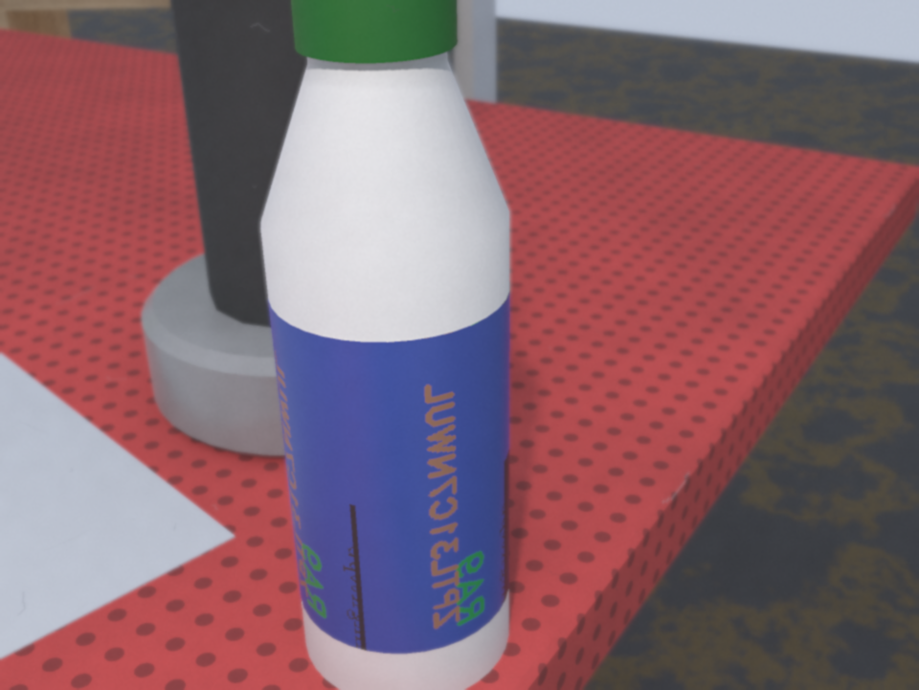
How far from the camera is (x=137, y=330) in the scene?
41.4 cm

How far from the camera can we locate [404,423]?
0.213 meters

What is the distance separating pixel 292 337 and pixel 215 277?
0.447 ft

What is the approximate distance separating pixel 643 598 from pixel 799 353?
14.2cm

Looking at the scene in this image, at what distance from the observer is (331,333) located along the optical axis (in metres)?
0.206

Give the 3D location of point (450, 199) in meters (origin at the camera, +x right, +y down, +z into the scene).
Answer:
(-0.002, -0.026, 0.200)

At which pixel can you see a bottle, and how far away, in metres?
(392, 351), 0.205 metres

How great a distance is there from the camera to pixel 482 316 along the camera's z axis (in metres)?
0.212

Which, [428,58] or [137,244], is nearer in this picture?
[428,58]

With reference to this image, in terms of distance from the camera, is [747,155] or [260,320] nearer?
[260,320]

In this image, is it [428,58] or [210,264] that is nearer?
[428,58]

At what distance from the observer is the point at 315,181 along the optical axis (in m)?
0.199

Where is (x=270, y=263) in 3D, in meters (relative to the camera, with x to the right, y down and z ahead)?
(-0.036, -0.016, 0.211)

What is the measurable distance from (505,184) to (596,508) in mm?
269

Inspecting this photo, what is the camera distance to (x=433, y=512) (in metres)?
0.224

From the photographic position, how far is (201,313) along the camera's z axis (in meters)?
0.346

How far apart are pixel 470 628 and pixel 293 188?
4.14 inches

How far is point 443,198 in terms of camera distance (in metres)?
0.199
